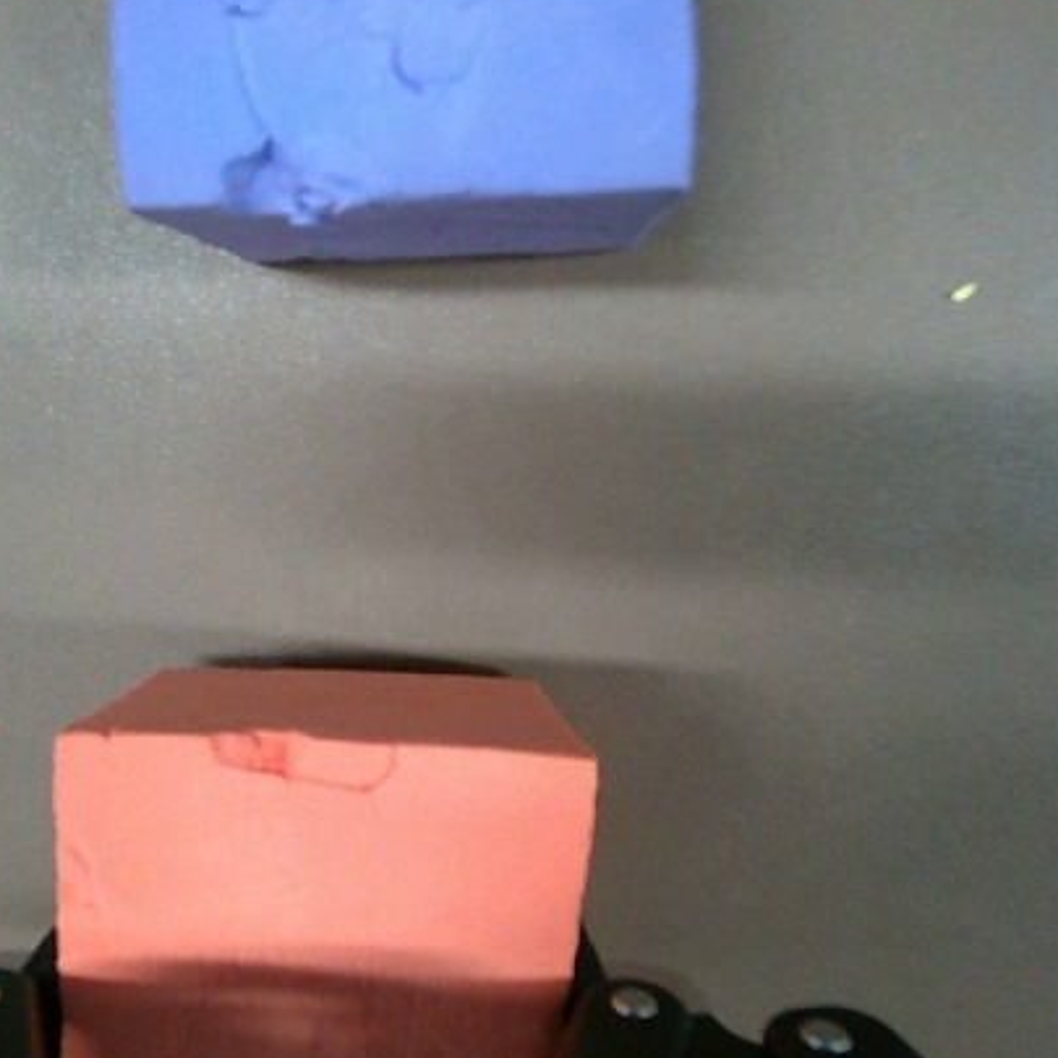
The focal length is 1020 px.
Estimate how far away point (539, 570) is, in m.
0.171
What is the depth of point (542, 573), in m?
0.171
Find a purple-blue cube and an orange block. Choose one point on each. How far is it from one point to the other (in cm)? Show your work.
Purple-blue cube: at (403, 66), depth ≈ 10.4 cm
Orange block: at (325, 905), depth ≈ 12.3 cm
Gap in the image plane ≈ 9.3 cm
Depth gap = 12.3 − 10.4 = 1.9 cm
Distance = √(gap in the image plane² + depth gap²) = √(9.3² + 1.9²) = 9.5 cm
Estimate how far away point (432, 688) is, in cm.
16.0
